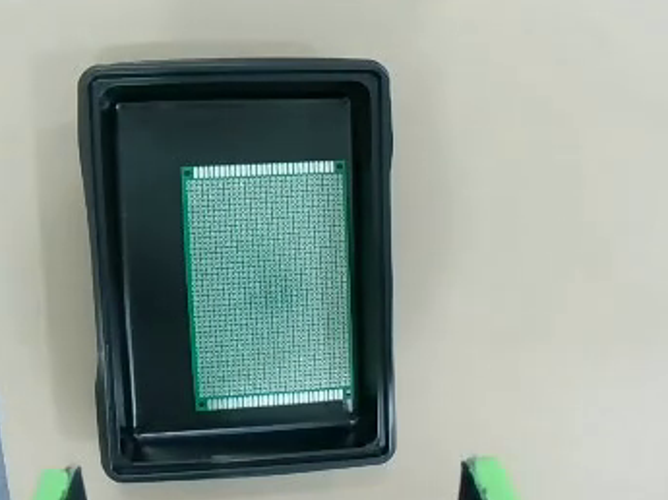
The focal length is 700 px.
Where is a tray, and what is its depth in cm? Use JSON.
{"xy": [148, 281], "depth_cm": 33.1}
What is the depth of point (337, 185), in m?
0.338
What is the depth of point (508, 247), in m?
0.356
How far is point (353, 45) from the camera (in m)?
0.336
